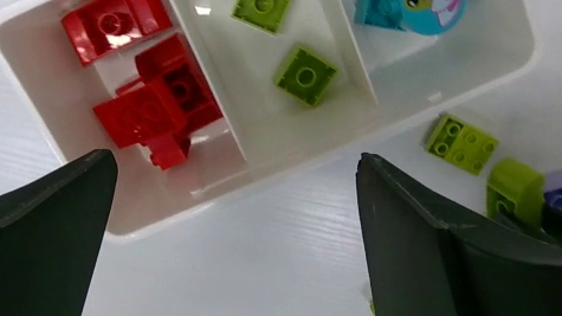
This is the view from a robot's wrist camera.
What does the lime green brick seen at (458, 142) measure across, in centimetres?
The estimated width of the lime green brick seen at (458, 142) is 3 centimetres.
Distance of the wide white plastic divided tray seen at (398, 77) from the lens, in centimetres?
Seen from the camera, the wide white plastic divided tray seen at (398, 77) lies at a depth of 31 centimetres.
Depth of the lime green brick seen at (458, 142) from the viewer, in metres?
From the viewpoint of this photo, the lime green brick seen at (458, 142) is 0.34 metres away.
